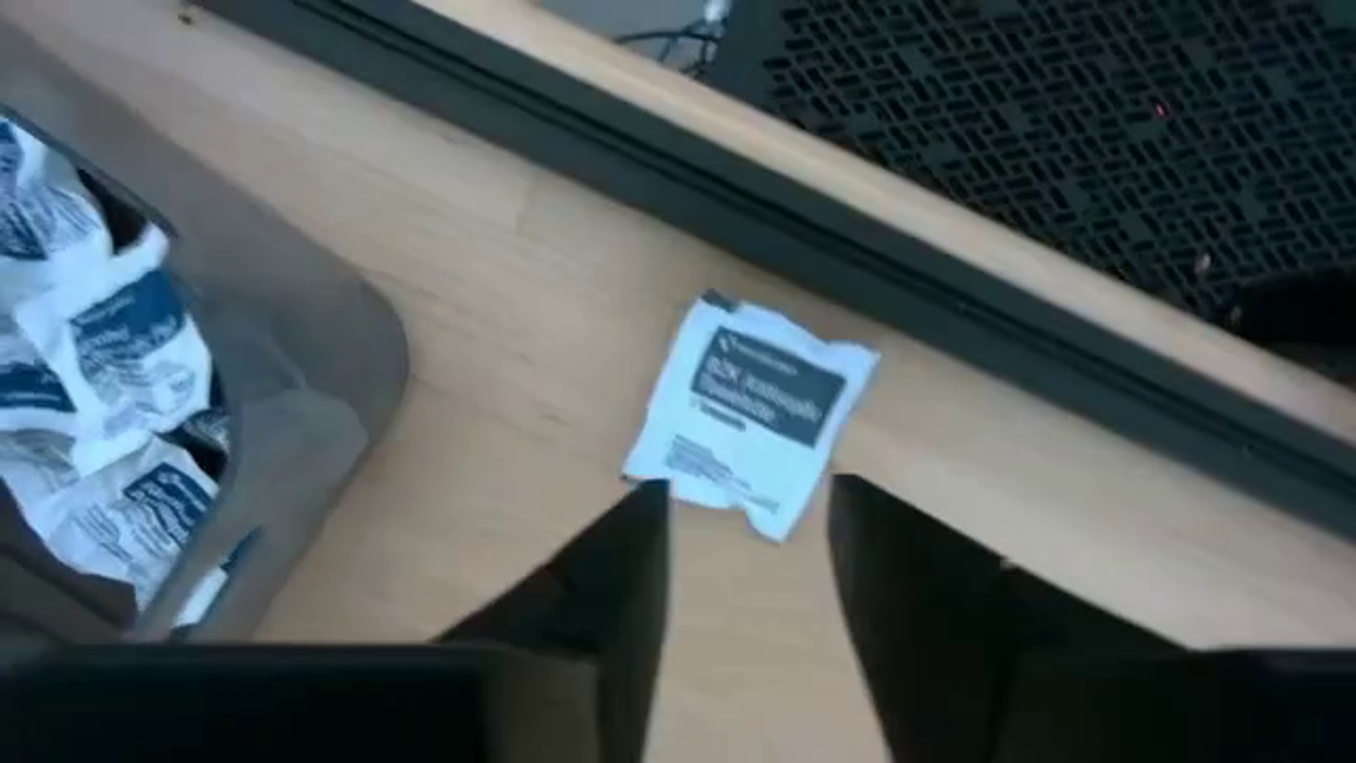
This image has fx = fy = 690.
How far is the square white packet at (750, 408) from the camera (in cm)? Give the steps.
Real span ~ 5.3 cm
Endpoints: (709, 505), (788, 320)
Span in pixels = sqrt((788 - 709)**2 + (505 - 320)**2) = 201 px
Depth = focal length * real span / span in pixels = 690 * 5.3 / 201 = 18.2 cm
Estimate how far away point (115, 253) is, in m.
0.165
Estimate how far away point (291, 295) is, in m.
0.177
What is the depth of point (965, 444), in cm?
17.6
